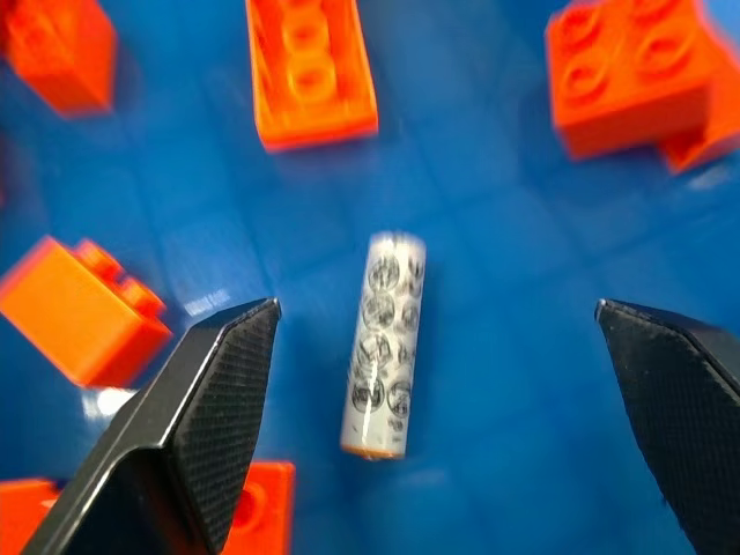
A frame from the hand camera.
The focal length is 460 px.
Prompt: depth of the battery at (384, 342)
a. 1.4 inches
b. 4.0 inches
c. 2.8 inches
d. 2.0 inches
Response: b

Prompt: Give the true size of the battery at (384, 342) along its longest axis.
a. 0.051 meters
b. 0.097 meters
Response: a

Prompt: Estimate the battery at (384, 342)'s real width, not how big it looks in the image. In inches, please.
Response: 0.6 inches

